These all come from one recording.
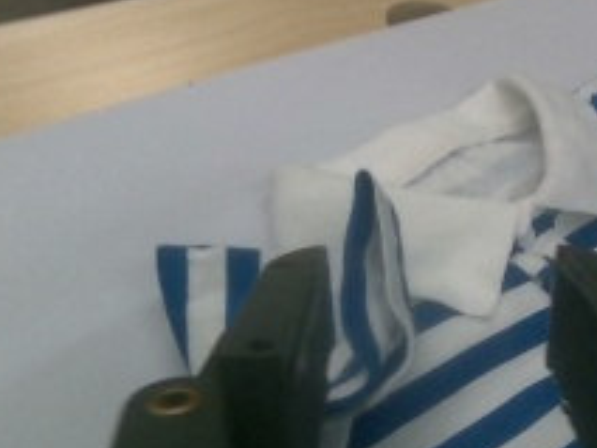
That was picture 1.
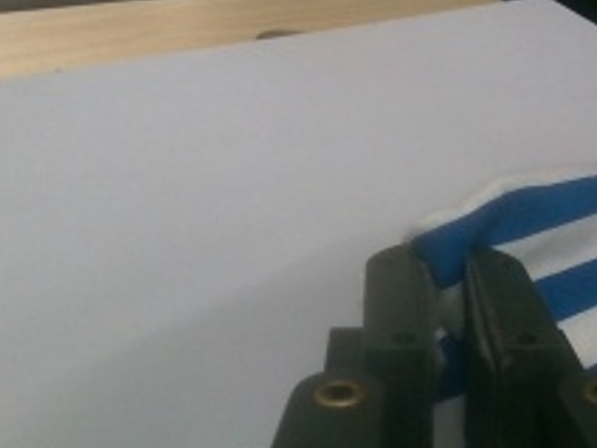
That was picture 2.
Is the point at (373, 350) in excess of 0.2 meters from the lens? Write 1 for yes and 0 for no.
0
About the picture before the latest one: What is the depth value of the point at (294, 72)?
0.259 meters
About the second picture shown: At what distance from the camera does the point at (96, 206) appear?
0.234 meters
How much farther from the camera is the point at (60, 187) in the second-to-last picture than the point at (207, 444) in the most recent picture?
0.041 meters
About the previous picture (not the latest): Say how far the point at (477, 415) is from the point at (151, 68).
0.213 meters
